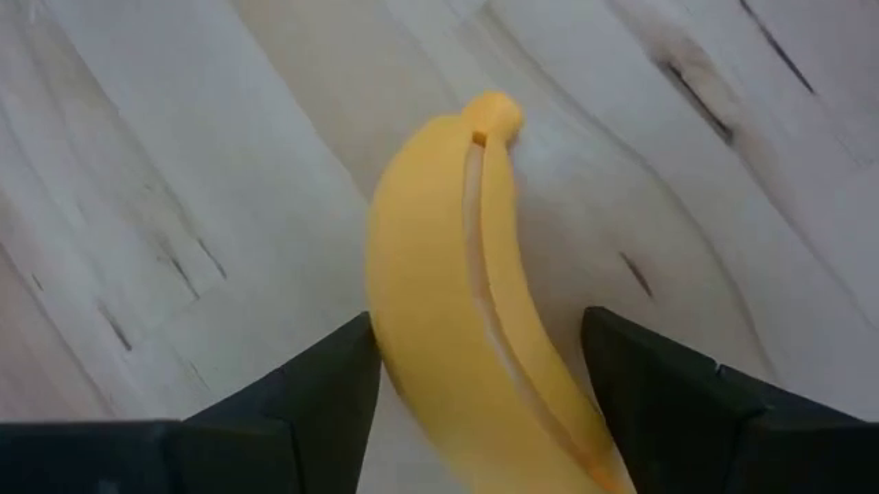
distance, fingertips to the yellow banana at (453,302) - 2.6 cm
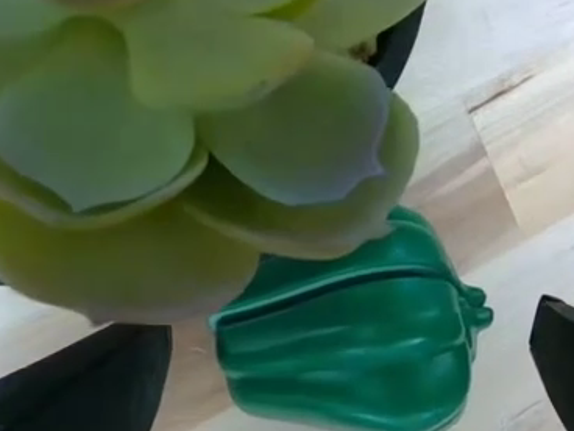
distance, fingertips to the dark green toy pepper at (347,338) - 1.6 cm
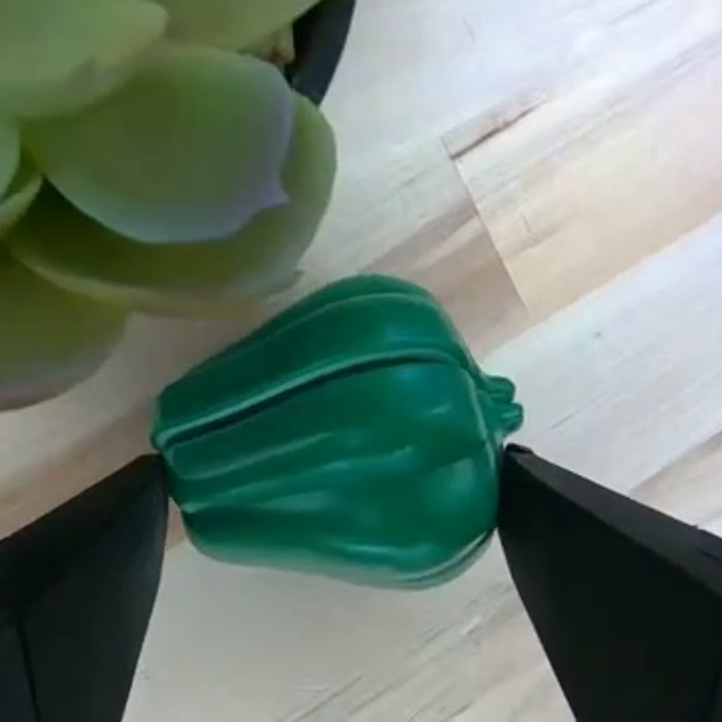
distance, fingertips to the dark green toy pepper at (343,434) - 2.2 cm
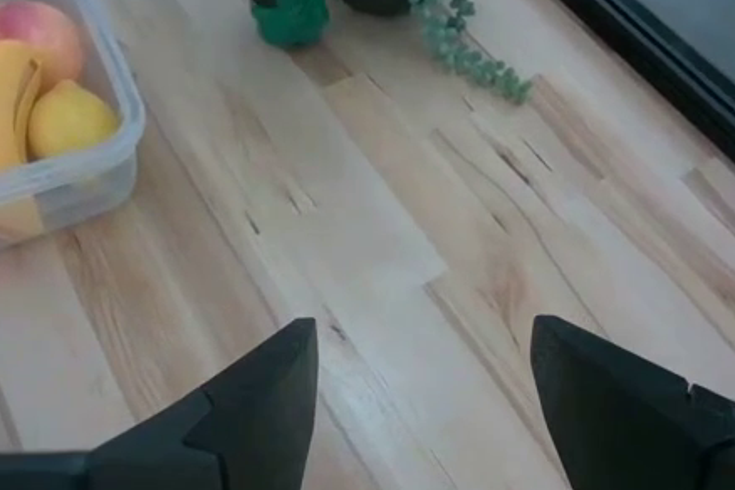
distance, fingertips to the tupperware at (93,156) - 18.6 cm
